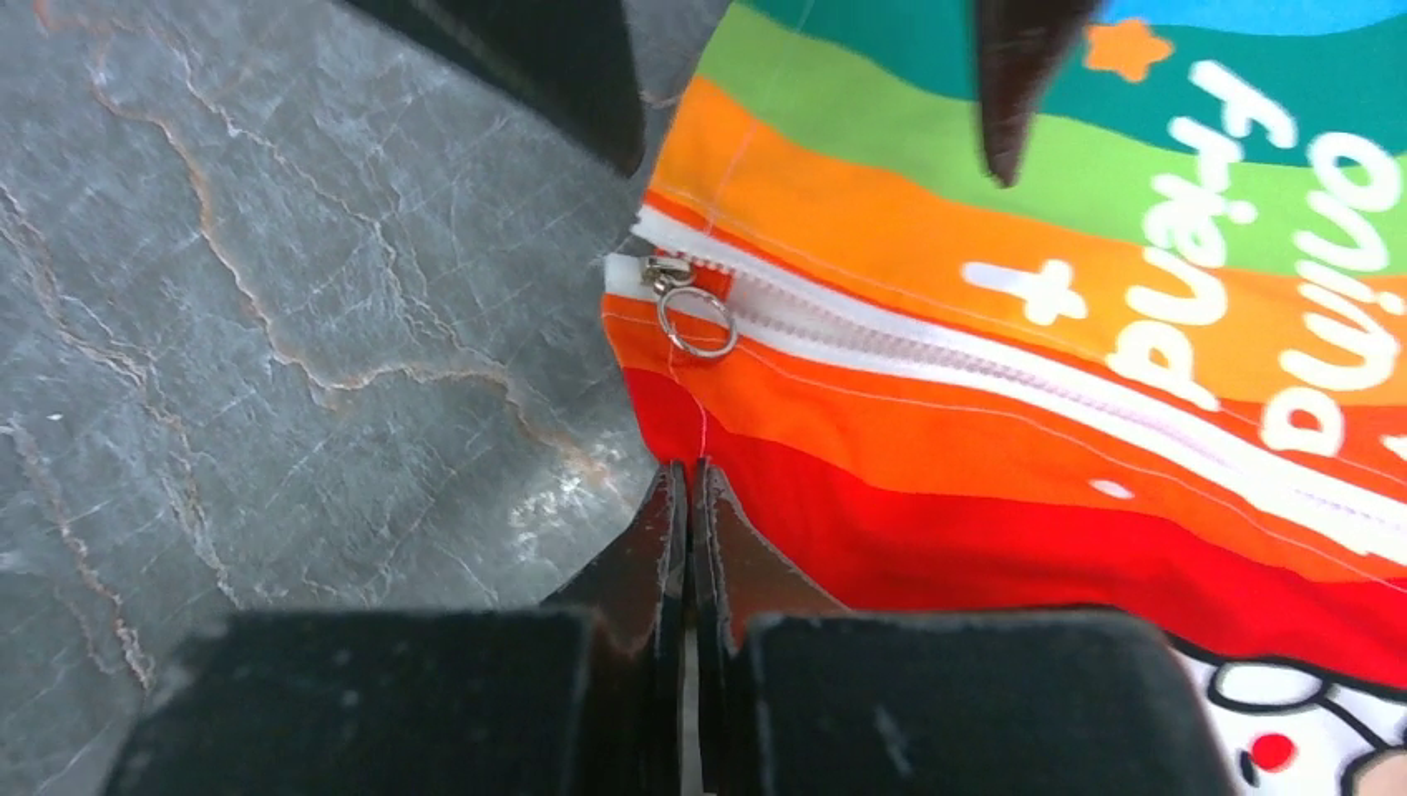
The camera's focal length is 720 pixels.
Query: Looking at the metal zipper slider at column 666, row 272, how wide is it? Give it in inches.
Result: 0.6 inches
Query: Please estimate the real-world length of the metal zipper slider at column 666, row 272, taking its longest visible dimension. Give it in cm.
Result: Around 3.2 centimeters, longest side.
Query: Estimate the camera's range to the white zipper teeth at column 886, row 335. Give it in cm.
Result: I'd say 18.5 centimeters.
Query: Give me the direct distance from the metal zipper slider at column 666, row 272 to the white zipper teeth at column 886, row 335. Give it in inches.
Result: Straight line: 2.3 inches.
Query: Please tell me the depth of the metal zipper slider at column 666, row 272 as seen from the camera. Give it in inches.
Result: About 7.3 inches.
